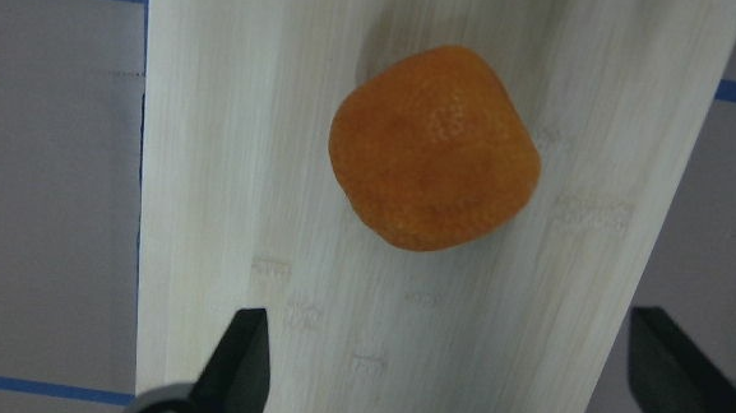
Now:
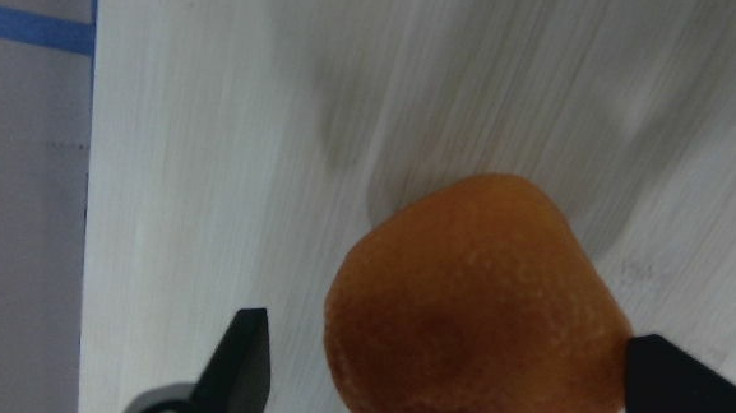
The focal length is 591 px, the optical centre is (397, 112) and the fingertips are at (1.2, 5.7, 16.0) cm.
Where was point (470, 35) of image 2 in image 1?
out of view
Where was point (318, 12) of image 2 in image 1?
out of view
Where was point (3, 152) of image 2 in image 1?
[82, 84]
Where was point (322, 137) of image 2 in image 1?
[306, 41]
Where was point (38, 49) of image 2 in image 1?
[107, 1]
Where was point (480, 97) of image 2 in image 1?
[412, 2]
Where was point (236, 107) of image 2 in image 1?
[245, 24]
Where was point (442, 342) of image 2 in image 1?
[403, 133]
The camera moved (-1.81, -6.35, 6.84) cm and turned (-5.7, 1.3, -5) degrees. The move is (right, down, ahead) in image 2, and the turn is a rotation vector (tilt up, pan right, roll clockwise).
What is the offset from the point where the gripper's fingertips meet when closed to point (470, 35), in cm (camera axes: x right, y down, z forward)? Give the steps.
Match in image 1: out of view, so can't triangulate
Depth by eye ≈ 15.8 cm
Right of the camera = (x − centre x) × depth / focal length = (470 − 397) × 15.8 / 591 = 2.0 cm
Down from the camera = (y − centre y) × depth / focal length = (35 − 112) × 15.8 / 591 = -2.1 cm
Offset = (right, down, depth) − fingertips = (2.0, -2.1, 15.8) − (1.2, 5.7, 16.0) = (0.8, -7.8, -0.2) cm
Is that point where the fingertips would close? no
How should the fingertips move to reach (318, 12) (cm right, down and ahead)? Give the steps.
Match in image 1: out of view, so can't triangulate
Depth by eye ≈ 15.5 cm
Right of the camera = (x − centre x) × depth / focal length = (318 − 397) × 15.5 / 591 = -2.1 cm
Down from the camera = (y − centre y) × depth / focal length = (12 − 112) × 15.5 / 591 = -2.6 cm
Offset = (right, down, depth) − fingertips = (-2.1, -2.6, 15.5) − (1.2, 5.7, 16.0) = (-3.3, -8.3, -0.5) cm
Is that point where the fingertips would close? no
